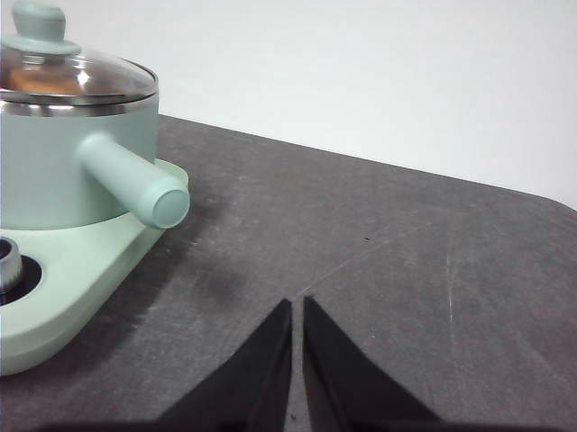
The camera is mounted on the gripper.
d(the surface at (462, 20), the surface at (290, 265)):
48.7 centimetres
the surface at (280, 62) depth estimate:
67.7 centimetres
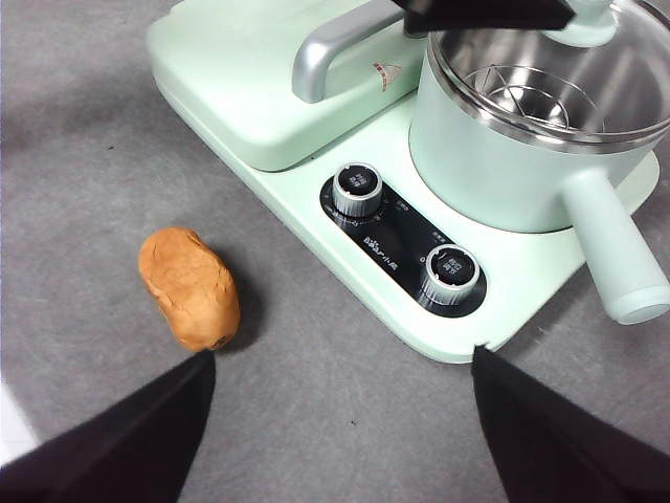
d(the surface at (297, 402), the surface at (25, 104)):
38.1 centimetres
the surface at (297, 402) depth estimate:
31.3 centimetres
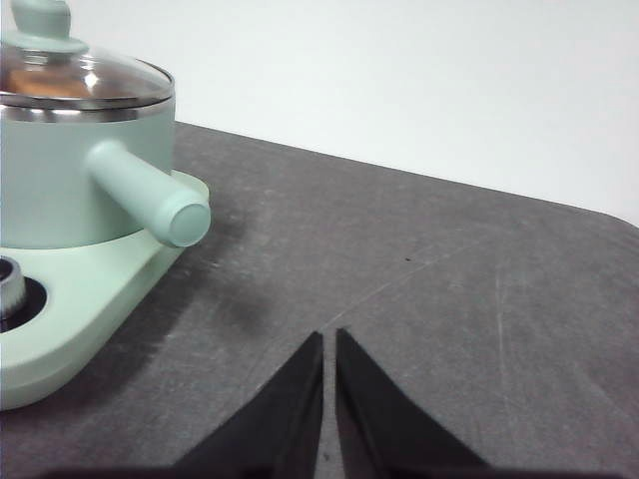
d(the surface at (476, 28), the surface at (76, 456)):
65.7 centimetres
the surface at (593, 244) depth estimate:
60.1 centimetres
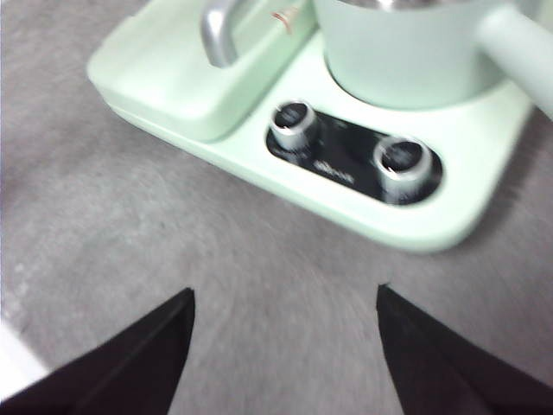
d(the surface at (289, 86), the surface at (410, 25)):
12.3 centimetres
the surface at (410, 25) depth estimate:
22.3 centimetres
